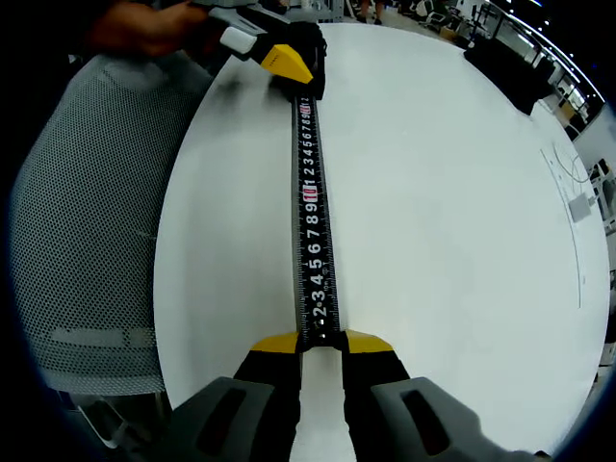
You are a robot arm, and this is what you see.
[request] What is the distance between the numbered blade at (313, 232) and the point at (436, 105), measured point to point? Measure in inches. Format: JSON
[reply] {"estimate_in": 9.2}
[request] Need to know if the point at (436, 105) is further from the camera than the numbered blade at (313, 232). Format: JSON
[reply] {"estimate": true}
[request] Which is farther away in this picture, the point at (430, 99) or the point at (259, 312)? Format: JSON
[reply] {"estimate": "point at (430, 99)"}
